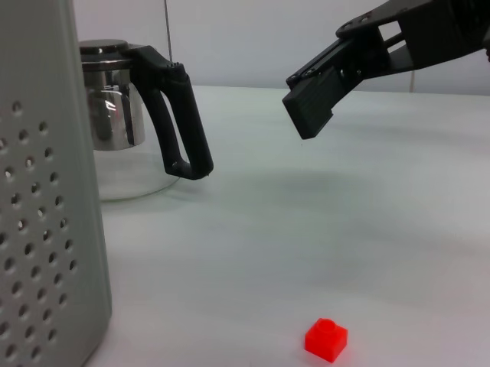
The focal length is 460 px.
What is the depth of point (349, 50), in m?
0.308
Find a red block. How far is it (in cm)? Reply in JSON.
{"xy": [326, 338], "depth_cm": 22.7}
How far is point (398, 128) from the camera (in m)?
0.542
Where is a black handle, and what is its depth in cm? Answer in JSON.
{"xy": [185, 115], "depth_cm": 35.6}
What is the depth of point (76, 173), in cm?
19.6
